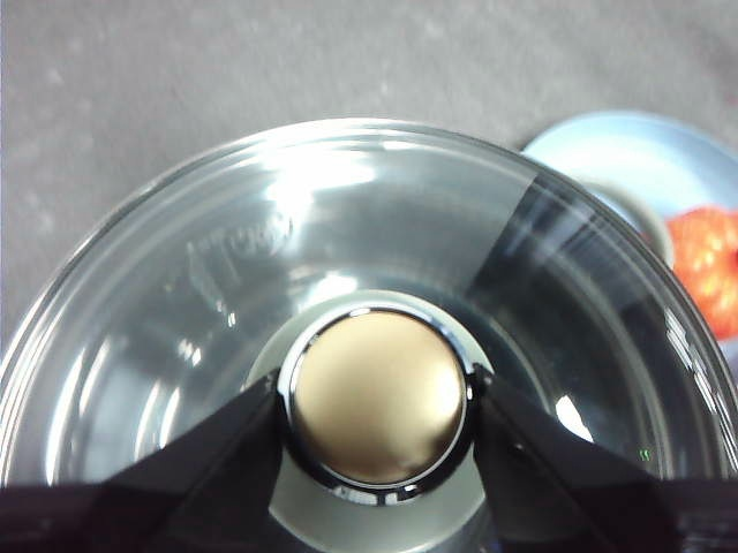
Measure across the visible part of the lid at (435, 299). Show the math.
True span ≈ 21.6 cm
Edges: (37, 303), (684, 297)
Apparent span = sqrt((684 - 37)^2 + (303 - 297)^2) = 647 px
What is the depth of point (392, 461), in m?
0.108
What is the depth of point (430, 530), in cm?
12.3
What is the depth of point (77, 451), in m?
0.179
